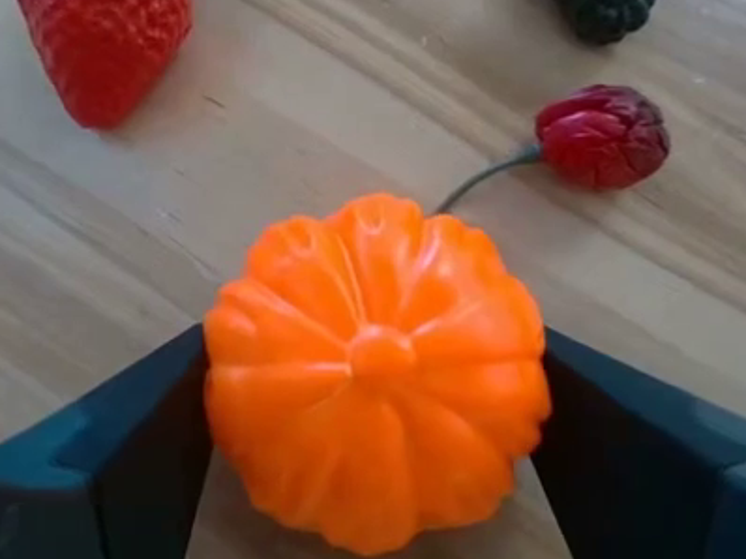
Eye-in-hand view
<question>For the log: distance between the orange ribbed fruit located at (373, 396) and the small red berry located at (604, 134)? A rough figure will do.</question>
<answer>Roughly 6 centimetres in a straight line.</answer>
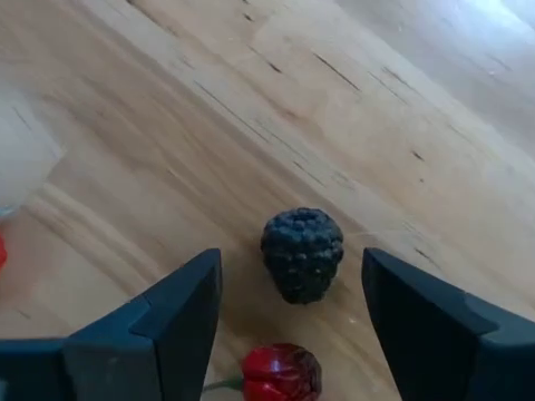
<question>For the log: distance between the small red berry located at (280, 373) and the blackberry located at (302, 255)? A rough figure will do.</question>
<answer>Roughly 3 centimetres in a straight line.</answer>
